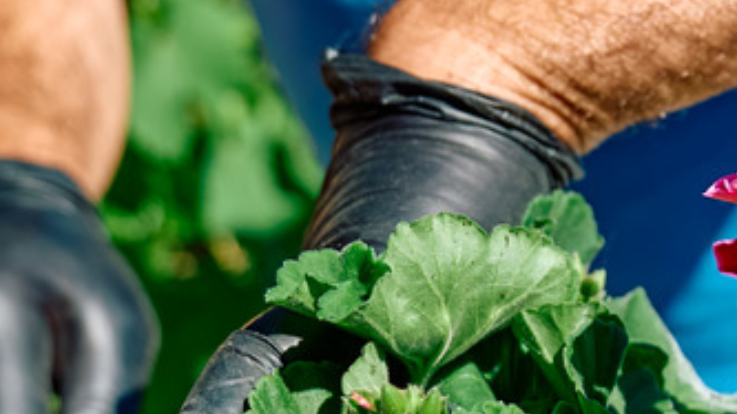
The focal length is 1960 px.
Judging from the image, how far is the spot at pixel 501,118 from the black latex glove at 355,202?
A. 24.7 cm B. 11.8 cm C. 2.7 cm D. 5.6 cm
D
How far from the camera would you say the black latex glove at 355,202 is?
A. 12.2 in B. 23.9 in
B
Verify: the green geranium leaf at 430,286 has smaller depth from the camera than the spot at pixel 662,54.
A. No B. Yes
B
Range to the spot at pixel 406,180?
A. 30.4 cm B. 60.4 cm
B
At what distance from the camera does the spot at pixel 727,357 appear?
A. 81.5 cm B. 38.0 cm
A
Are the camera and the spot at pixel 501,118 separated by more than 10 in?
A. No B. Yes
B
